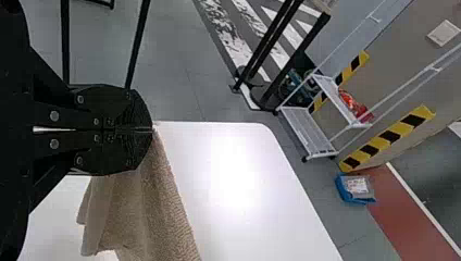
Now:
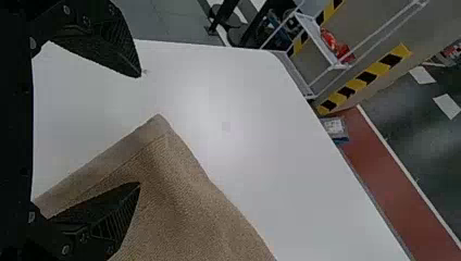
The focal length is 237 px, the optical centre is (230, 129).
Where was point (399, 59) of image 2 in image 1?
[422, 120]
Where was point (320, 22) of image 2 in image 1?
[339, 82]
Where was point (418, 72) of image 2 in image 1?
[457, 128]
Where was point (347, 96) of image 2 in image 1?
[370, 154]
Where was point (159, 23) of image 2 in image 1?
[188, 83]
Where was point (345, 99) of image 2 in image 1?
[368, 157]
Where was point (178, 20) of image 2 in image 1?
[206, 80]
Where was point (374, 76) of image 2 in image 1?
[398, 135]
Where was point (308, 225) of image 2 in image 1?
out of view
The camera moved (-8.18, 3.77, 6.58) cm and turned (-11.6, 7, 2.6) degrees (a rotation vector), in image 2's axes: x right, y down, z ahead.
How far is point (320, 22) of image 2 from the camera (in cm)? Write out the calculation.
Same point in image 1: (339, 82)
Lens distortion: small
With the camera's turn undone = (339, 82) rotated by (11.6, -7, -2.6) degrees = (308, 28)
Disparity in x = 308 - 320 = -12 px
Pixels from centre = 308 - 230 = 78 px
Depth = (focal length * move right - pixels from centre * move ahead) / disparity = (237 * (-8.18) - 78 * 6.58) / (-12) = (-1938.66 - 513.24) / (-12) = -2451.9 / (-12) = 204.3 cm
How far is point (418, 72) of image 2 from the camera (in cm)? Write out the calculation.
Same point in image 1: (457, 128)
Lens distortion: small
With the camera's turn undone = (457, 128) rotated by (11.6, -7, -2.6) degrees = (410, 73)
Disparity in x = 410 - 418 = -8 px, too small to triangulate
Depth: about 594.7 cm
